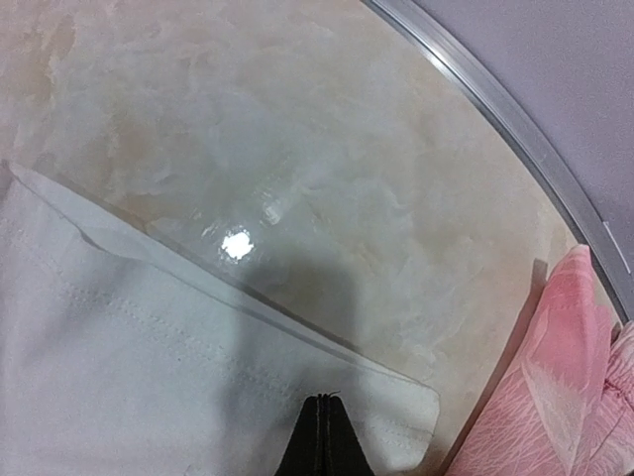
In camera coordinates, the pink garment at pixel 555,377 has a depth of 8.5 centimeters.
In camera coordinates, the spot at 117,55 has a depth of 10.6 centimeters.
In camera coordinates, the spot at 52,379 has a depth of 8.6 centimeters.
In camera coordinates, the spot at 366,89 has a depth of 11.8 centimeters.
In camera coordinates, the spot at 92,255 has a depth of 9.5 centimeters.
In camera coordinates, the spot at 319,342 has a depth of 10.3 centimeters.
